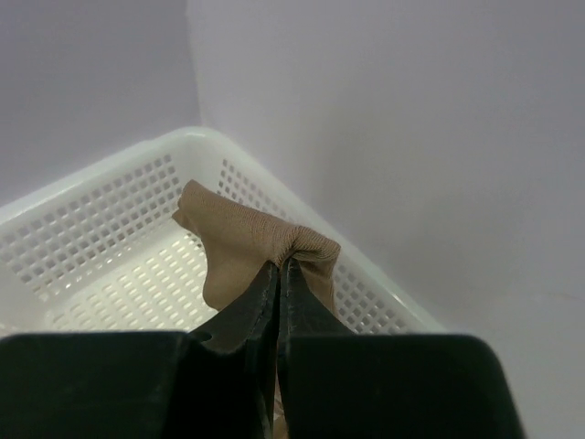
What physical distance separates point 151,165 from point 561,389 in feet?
1.159

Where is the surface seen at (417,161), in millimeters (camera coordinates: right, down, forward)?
(65, -32, 192)

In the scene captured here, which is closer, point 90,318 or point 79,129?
point 79,129

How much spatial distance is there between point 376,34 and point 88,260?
0.322 meters

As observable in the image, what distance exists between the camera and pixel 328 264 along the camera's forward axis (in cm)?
15.8

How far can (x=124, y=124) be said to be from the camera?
308mm

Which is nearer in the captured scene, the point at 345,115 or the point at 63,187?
the point at 345,115

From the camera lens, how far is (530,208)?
6.32 inches

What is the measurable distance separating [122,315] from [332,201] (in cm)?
23.4

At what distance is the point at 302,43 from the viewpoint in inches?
8.02

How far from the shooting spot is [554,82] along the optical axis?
0.128 m

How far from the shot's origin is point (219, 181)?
0.359 m

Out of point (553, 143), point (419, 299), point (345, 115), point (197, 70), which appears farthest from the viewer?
point (197, 70)

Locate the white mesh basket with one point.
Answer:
[91,229]

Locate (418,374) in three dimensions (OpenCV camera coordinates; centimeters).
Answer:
(1.1, 1.3, 3.2)

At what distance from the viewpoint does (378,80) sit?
0.181 m

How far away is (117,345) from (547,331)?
0.732 ft

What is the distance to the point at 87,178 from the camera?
1.012ft

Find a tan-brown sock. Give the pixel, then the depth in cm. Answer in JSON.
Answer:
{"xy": [238, 239], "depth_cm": 16.0}
